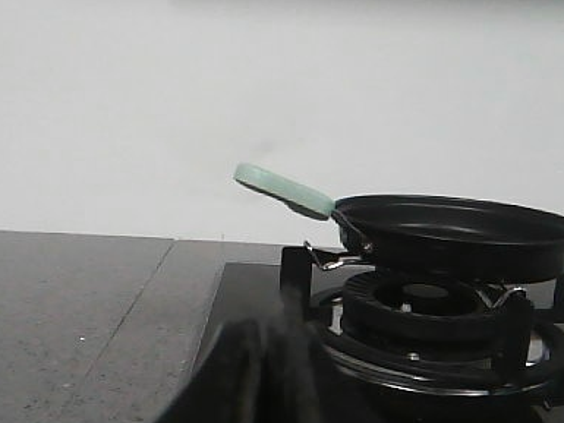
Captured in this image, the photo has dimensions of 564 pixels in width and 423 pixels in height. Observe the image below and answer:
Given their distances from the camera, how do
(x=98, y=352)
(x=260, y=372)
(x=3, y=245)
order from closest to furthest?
(x=260, y=372) < (x=98, y=352) < (x=3, y=245)

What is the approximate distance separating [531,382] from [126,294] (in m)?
0.311

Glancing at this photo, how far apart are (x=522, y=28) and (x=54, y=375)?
0.543 metres

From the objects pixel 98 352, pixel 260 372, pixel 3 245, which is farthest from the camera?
pixel 3 245

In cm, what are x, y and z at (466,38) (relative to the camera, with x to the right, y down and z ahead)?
(18.2, -17.0, 71.2)

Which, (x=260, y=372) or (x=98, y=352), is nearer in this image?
(x=260, y=372)

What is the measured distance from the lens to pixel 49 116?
28.58 inches

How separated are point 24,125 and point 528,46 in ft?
1.670

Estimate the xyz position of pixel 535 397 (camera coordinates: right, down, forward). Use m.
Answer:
(0.144, 0.106, 0.413)

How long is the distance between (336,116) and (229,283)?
8.73 inches

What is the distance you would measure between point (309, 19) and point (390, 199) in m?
0.243

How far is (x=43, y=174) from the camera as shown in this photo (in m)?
0.740

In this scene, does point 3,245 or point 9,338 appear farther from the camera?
point 3,245

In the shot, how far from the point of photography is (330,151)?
738 millimetres

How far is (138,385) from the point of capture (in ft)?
1.346

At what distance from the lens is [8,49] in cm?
71.0

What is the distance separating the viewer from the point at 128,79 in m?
0.718

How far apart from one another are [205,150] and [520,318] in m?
0.418

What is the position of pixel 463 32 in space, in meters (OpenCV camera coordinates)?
(0.178, -0.176, 0.710)

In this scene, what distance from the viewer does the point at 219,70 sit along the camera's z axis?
0.717 m

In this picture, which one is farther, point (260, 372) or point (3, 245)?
point (3, 245)

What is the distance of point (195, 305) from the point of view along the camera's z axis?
1.816 feet

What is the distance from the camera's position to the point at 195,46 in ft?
2.334
